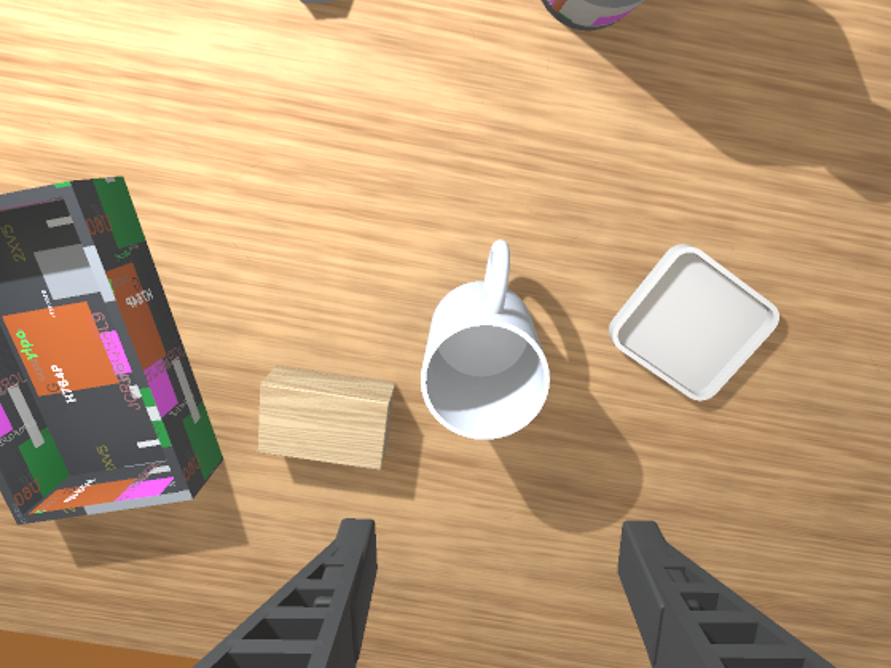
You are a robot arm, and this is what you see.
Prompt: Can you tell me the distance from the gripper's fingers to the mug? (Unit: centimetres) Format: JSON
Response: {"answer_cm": 27}

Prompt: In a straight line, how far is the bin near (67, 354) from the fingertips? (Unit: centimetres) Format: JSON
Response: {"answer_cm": 41}

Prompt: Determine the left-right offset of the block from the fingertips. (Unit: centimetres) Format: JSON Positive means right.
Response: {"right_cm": -11}

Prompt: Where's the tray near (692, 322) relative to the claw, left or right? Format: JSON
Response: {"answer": "right"}

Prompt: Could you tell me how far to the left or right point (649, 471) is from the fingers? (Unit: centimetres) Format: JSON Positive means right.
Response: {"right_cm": 14}

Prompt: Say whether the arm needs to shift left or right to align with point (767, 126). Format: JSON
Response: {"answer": "right"}

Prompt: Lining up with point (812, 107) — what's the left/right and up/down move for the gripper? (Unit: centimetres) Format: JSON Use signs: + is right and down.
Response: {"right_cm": 21, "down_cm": -13}

